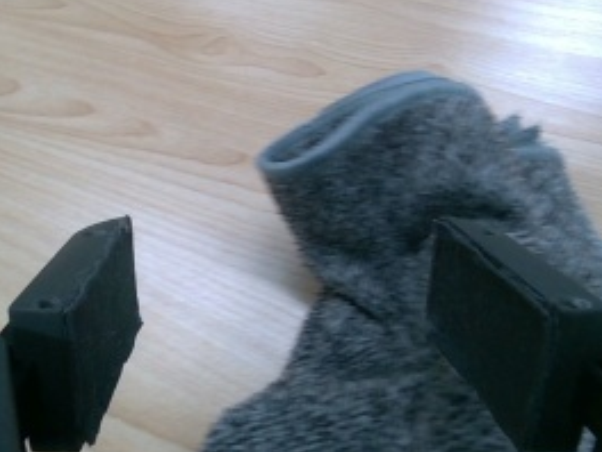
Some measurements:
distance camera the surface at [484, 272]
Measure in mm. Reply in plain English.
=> The distance from the camera to the surface at [484, 272] is 85 mm.
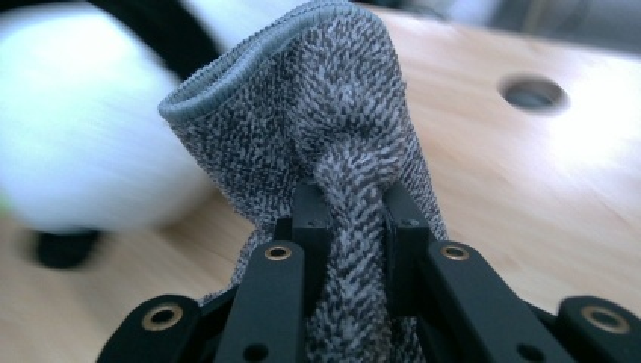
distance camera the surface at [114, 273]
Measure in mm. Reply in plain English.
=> The distance from the camera to the surface at [114, 273] is 231 mm.
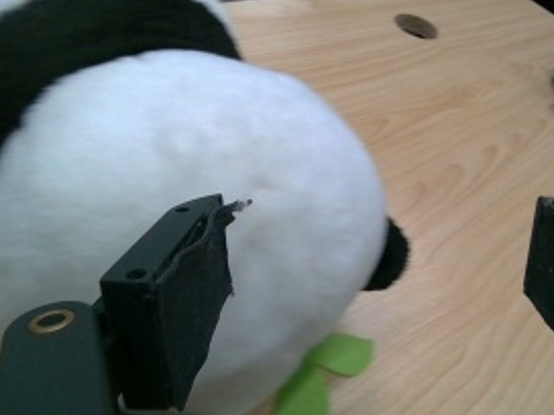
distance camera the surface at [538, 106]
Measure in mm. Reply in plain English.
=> The distance from the camera to the surface at [538, 106] is 390 mm.
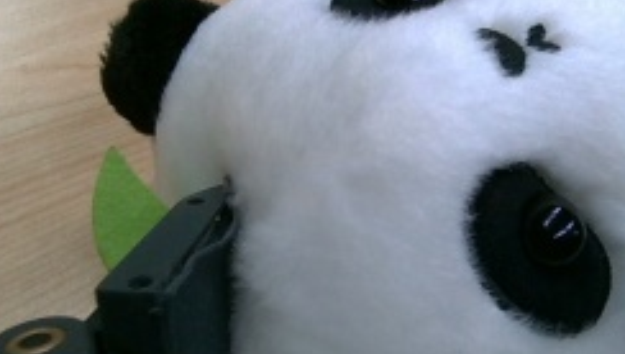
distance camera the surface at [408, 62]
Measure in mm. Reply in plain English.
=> The distance from the camera to the surface at [408, 62] is 90 mm.
